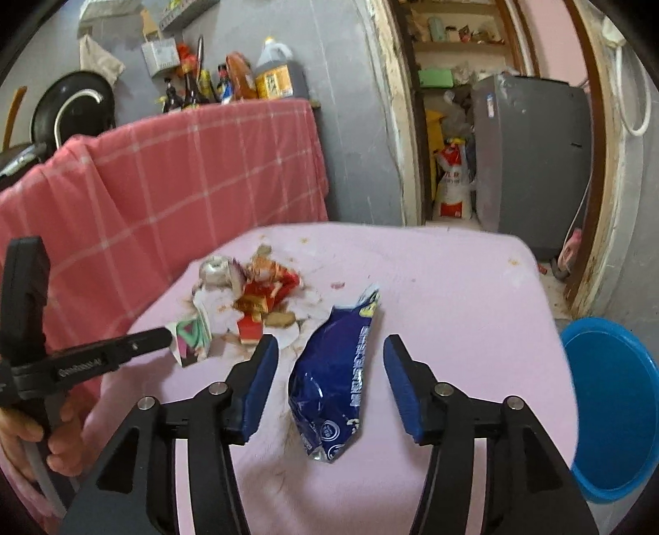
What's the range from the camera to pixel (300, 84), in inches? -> 22.2 inches
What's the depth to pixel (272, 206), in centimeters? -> 51.4 centimeters
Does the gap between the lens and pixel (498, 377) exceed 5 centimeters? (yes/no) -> Yes
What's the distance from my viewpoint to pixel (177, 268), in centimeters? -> 35.0 centimeters
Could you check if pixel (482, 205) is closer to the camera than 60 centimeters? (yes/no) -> No
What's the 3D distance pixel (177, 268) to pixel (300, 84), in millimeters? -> 590 millimeters
